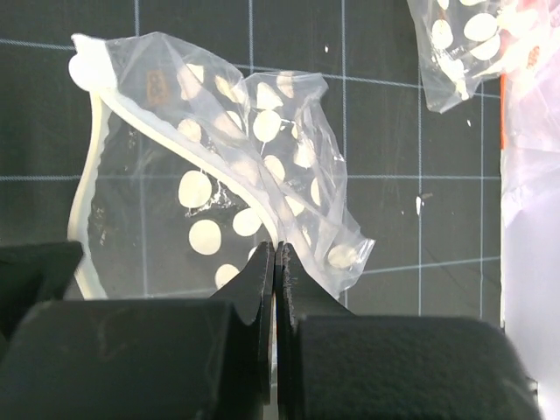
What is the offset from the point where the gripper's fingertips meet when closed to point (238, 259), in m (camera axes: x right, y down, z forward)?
(-0.039, 0.030, 0.184)

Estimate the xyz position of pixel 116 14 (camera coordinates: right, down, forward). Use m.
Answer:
(-0.143, -0.169, 0.294)

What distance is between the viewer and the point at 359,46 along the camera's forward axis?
379mm

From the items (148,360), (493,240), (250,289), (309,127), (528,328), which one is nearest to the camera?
(148,360)

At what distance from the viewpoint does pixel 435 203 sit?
42.3 cm

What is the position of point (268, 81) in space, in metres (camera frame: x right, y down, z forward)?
(-0.013, -0.128, 0.342)

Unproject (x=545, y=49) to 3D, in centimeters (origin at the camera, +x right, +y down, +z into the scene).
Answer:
(33.2, -20.1, 42.7)

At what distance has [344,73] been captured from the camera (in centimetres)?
37.3

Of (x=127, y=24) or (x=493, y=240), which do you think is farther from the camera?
(x=493, y=240)

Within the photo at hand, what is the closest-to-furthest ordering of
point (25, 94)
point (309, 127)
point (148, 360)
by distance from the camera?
point (148, 360) → point (25, 94) → point (309, 127)

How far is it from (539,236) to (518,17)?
0.291m

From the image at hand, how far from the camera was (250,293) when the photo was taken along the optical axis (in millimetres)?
88

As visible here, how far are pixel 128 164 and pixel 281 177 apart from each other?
142mm

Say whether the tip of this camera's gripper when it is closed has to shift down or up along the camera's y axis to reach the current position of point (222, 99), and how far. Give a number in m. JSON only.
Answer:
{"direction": "up", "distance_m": 0.124}

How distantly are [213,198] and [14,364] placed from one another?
297mm

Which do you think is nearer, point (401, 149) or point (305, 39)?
point (305, 39)

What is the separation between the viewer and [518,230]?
1.578ft

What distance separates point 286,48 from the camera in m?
0.349

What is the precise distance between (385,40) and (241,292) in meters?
0.393

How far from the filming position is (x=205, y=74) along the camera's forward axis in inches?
12.65

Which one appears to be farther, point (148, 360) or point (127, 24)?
point (127, 24)

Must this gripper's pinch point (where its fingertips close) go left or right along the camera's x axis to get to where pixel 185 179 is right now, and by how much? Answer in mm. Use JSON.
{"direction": "left", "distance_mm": 86}

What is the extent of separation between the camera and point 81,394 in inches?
1.14

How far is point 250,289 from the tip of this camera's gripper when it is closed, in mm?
58

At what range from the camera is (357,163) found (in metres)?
0.382

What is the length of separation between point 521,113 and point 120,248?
0.521m

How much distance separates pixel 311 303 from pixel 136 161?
0.263m
